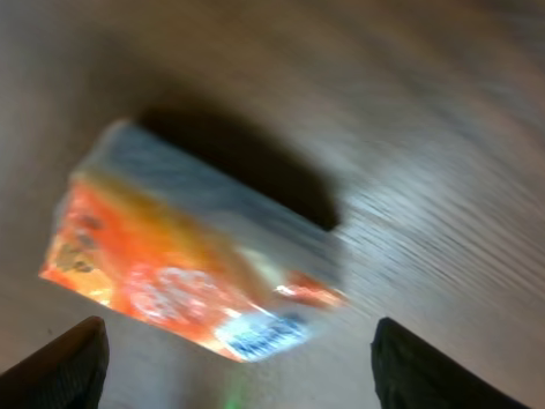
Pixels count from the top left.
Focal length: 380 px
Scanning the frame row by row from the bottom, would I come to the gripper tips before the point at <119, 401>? no
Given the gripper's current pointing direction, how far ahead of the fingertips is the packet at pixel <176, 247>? 1.5 centimetres
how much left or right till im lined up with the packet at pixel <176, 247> 1.7 centimetres left
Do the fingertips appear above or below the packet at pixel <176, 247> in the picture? below
